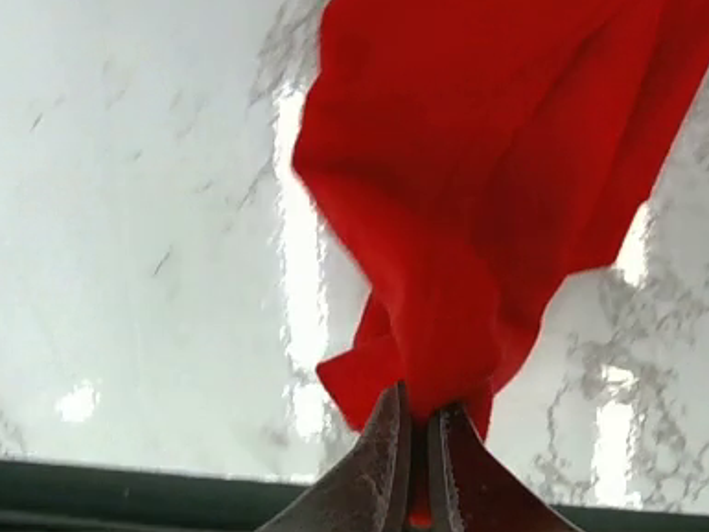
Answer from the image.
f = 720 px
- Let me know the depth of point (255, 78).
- 9 inches
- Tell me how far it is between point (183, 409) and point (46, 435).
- 2 inches
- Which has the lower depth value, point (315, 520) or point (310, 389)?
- point (315, 520)
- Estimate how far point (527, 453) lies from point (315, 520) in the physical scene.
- 7 inches
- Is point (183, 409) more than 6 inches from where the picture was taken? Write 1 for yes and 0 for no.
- 1
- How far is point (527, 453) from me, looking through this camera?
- 9 inches
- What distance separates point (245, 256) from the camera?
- 10 inches
